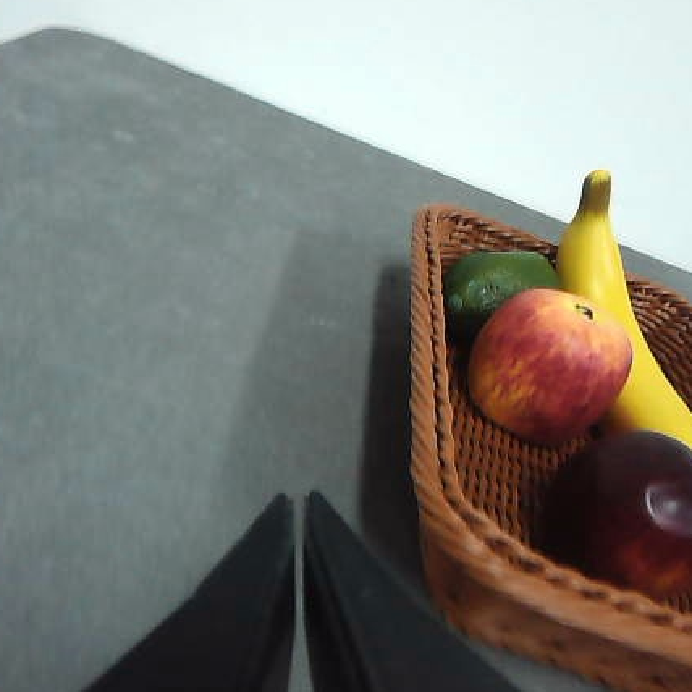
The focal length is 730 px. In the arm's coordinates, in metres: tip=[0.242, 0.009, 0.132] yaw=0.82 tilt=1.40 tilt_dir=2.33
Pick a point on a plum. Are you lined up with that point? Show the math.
Plum: pixel (642, 513)
Going straight down, the gripper lands: below the picture
Error right in the picture ≈ 0.144 m
Error up in the picture ≈ 0.099 m
Picture right, in the arm's axes = (cos(yaw), sin(yaw)) = (cos(0.82), sin(0.82)) = (0.682, 0.731)
Picture up, in the arm's axes = (-sin(yaw), cos(yaw)) = (-0.731, 0.682)
Move = error right · picture right + error up · picture up = 0.144 · (0.682, 0.731) + 0.099 · (-0.731, 0.682) = (0.026, 0.173) m
New position = tip + move = (0.242, 0.009) + (0.026, 0.173) = (0.268, 0.182) m
Length of the move = √(0.026² + 0.173²) = 0.175 m
Lined up (within 0.02 m)? 0.175 ≥ 0.02, so no
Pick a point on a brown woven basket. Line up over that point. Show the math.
Brown woven basket: pixel (547, 613)
Going straight down, the gripper lands: below the picture
Error right in the picture ≈ 0.097 m
Error up in the picture ≈ 0.051 m
Picture right, in the arm's axes = (cos(yaw), sin(yaw)) = (cos(0.82), sin(0.82)) = (0.682, 0.731)
Picture up, in the arm's axes = (-sin(yaw), cos(yaw)) = (-0.731, 0.682)
Move = error right · picture right + error up · picture up = 0.097 · (0.682, 0.731) + 0.051 · (-0.731, 0.682) = (0.029, 0.106) m
New position = tip + move = (0.242, 0.009) + (0.029, 0.106) = (0.271, 0.115) m
Length of the move = √(0.029² + 0.106²) = 0.110 m
Lined up before the move (within 0.02 m)? 0.110 ≥ 0.02, so no
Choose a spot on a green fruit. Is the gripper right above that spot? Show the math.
Green fruit: pixel (493, 282)
Going straight down, the gripper lands: below the picture
Error right in the picture ≈ 0.126 m
Error up in the picture ≈ 0.260 m
Picture right, in the arm's axes = (cos(yaw), sin(yaw)) = (cos(0.82), sin(0.82)) = (0.682, 0.731)
Picture up, in the arm's axes = (-sin(yaw), cos(yaw)) = (-0.731, 0.682)
Move = error right · picture right + error up · picture up = 0.126 · (0.682, 0.731) + 0.260 · (-0.731, 0.682) = (-0.104, 0.269) m
New position = tip + move = (0.242, 0.009) + (-0.104, 0.269) = (0.138, 0.278) m
Length of the move = √((-0.104)² + 0.269²) = 0.288 m
Lined up (within 0.02 m)? 0.288 ≥ 0.02, so no
